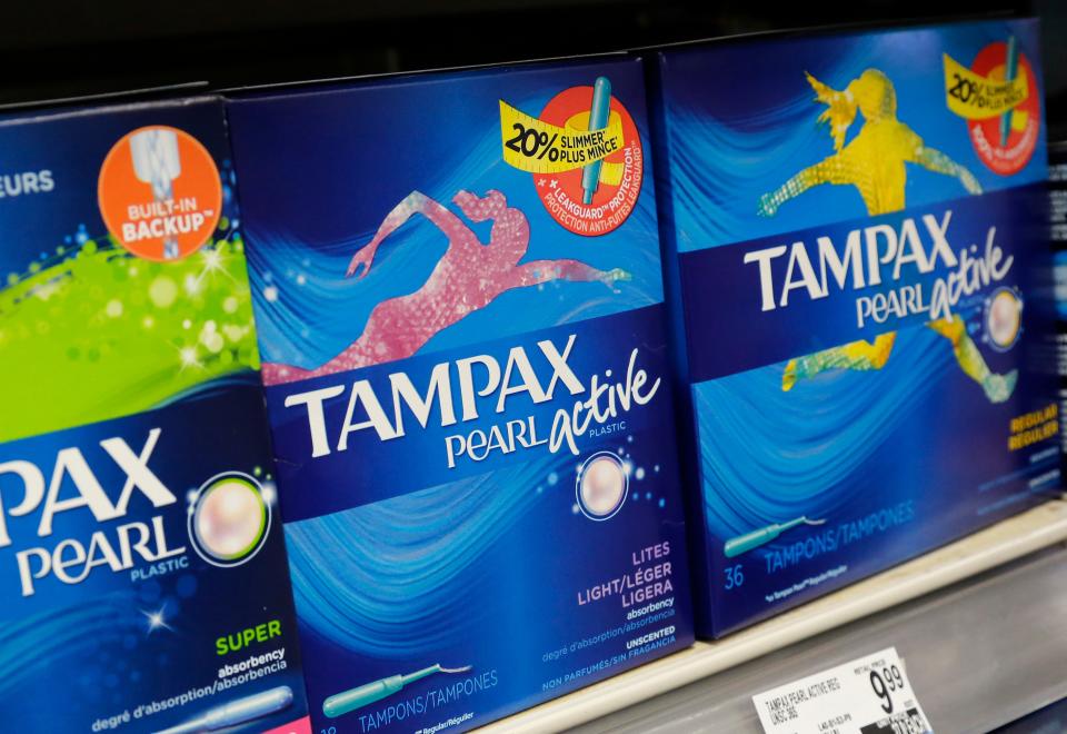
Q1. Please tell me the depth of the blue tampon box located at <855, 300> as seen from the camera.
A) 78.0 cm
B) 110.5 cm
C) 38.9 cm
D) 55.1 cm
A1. D)

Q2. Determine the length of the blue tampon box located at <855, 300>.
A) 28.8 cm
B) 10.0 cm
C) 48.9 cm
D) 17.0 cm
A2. D)

